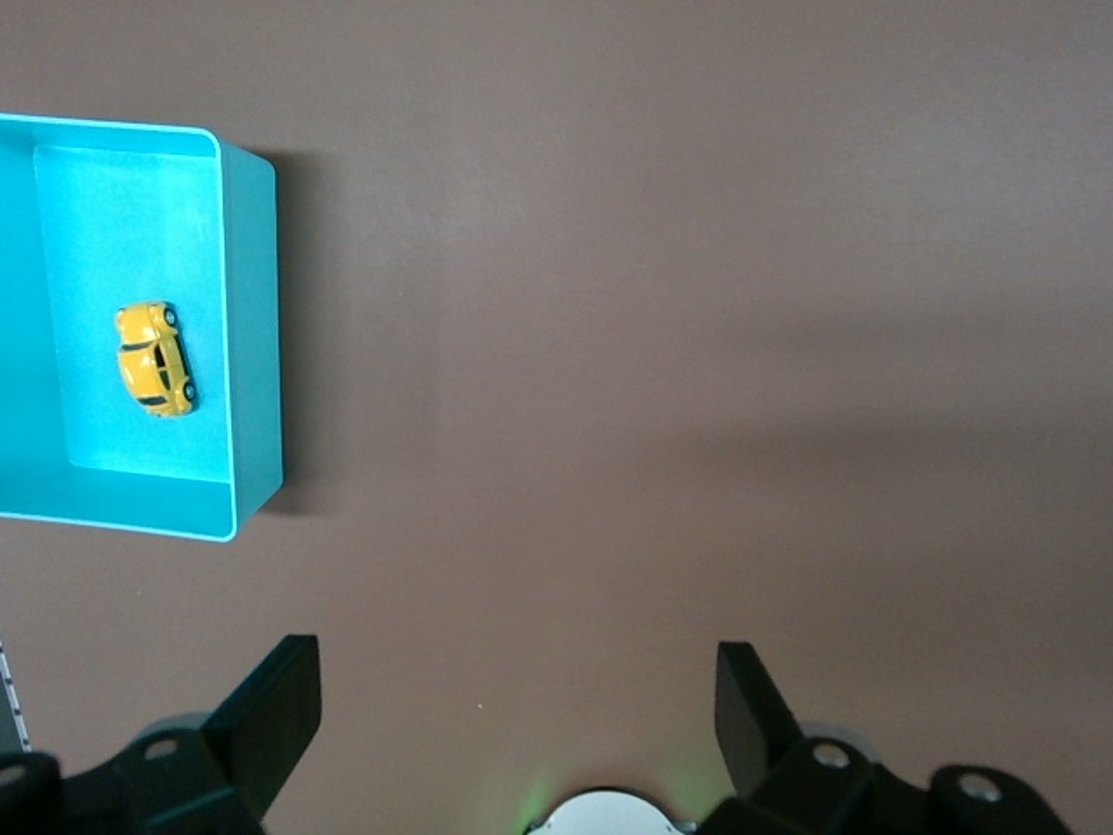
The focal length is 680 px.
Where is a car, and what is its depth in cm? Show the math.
Location: (155, 359)
Edges: (137, 305), (167, 416)
Apparent size = sqrt((167 - 137)^2 + (416 - 305)^2) = 115 px
Actual size ≈ 10.1 cm
Distance = focal length * actual size / apparent size = 680 * 10.1 / 115 = 59.7 cm
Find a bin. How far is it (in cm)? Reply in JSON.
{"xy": [254, 333], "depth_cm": 56.1}
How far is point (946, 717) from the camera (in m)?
0.654
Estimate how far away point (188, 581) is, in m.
0.687
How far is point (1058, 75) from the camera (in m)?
0.511
